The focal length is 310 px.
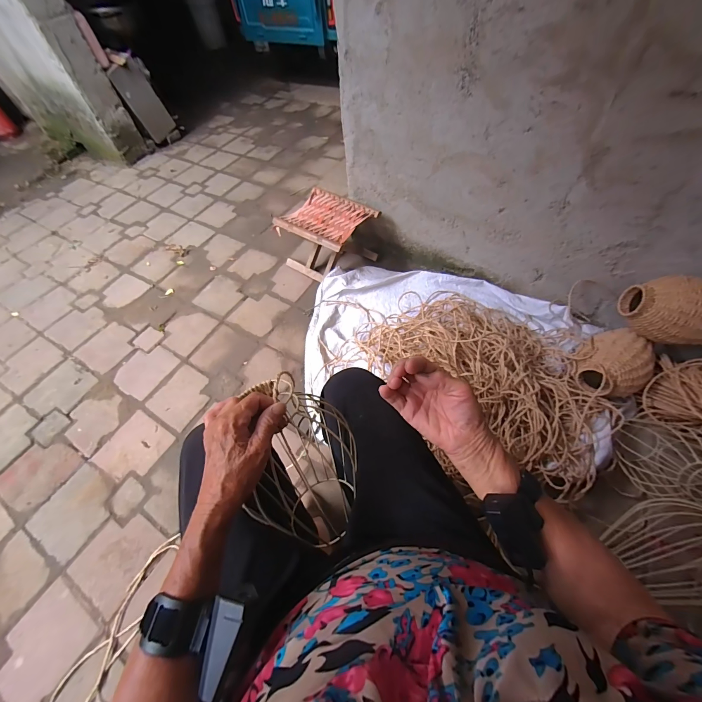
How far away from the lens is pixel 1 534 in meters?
0.873

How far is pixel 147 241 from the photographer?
1.561 meters

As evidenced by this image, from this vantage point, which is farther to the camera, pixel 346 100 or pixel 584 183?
pixel 346 100

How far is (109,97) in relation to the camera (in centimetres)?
180.8

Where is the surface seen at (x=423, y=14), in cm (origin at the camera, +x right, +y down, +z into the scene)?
(17.1, -79.0, 72.1)

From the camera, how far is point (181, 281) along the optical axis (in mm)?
1378

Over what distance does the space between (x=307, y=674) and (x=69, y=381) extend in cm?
134.3

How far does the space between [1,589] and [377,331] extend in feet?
4.100

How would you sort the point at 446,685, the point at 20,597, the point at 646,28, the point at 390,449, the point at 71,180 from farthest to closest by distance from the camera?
the point at 71,180 → the point at 20,597 → the point at 646,28 → the point at 390,449 → the point at 446,685

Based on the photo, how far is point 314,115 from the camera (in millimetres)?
2305

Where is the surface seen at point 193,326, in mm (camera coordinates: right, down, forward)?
(-630, -98, 1225)

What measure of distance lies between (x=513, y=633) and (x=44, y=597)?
111.9cm

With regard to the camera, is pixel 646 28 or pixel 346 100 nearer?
pixel 646 28

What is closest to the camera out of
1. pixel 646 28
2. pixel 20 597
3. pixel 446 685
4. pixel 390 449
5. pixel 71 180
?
pixel 446 685

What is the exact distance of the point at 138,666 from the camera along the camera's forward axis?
240mm

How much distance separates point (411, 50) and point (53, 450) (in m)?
1.567

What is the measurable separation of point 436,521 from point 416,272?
106.3cm

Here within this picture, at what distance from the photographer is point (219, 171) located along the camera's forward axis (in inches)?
75.56

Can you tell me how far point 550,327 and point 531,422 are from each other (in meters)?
0.441

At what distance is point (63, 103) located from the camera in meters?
1.822

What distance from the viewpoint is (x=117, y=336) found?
1218 millimetres

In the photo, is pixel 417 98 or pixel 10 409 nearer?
pixel 417 98

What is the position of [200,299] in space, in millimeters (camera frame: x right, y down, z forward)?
(-642, -220, 1312)
